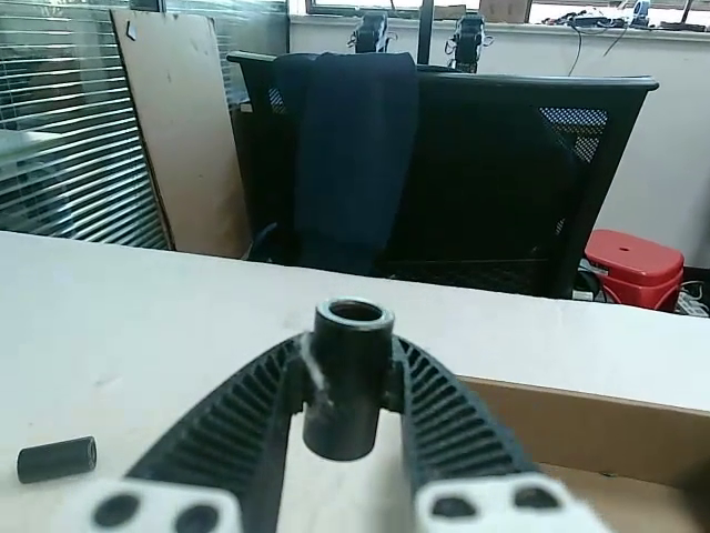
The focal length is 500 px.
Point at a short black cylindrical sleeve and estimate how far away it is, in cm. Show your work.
Position in the image: (350, 384)
Opposite edges: (309, 377), (388, 381)
Size in the image = sqrt((388 - 309)^2 + (381 - 377)^2) = 79 px
Real size: about 2.0 cm
Distance = focal length * real size / size in the image = 500 * 2.0 / 79 = 12.7 cm
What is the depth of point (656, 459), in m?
0.282
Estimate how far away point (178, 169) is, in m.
1.337
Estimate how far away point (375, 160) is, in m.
0.516
